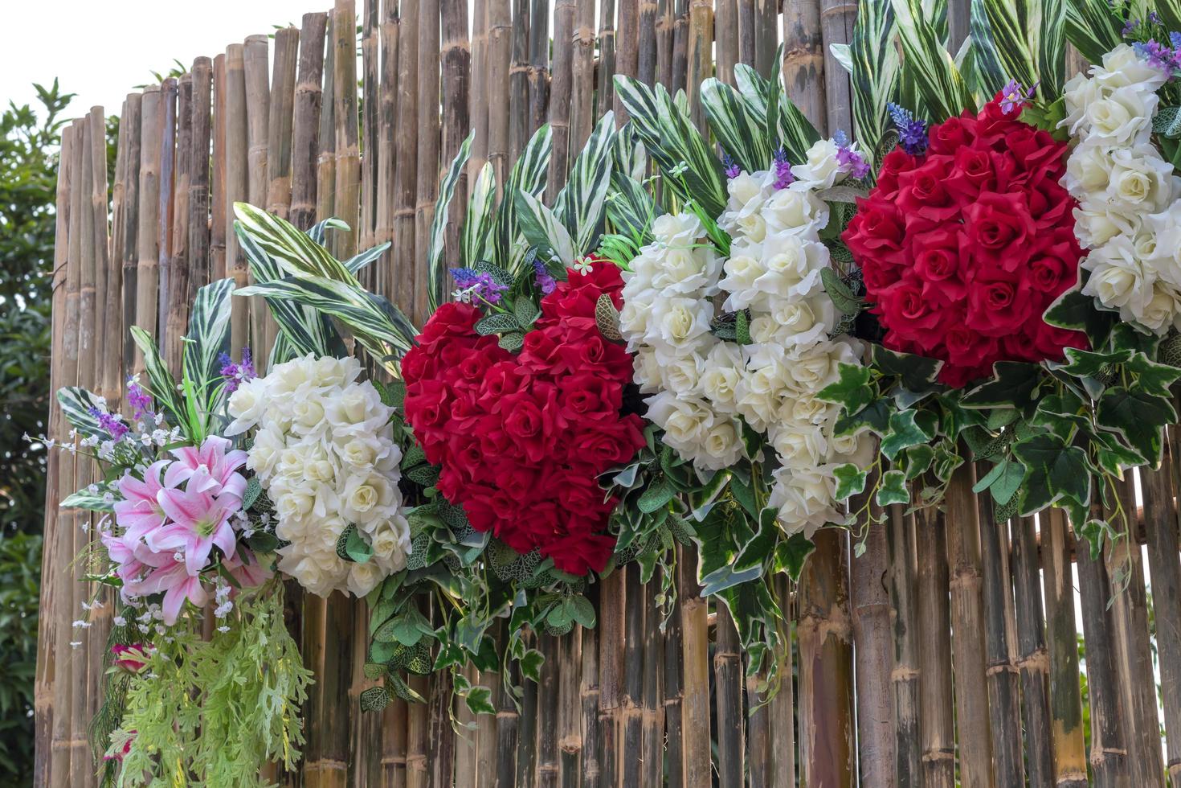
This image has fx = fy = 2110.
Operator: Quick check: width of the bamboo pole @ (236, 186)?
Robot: Roughly 0.04 meters.
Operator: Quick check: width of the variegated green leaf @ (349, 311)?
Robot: Roughly 0.05 meters.
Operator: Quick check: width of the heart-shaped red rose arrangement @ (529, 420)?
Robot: Roughly 0.35 meters.
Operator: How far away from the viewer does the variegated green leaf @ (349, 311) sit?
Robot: It's 2.96 meters away.
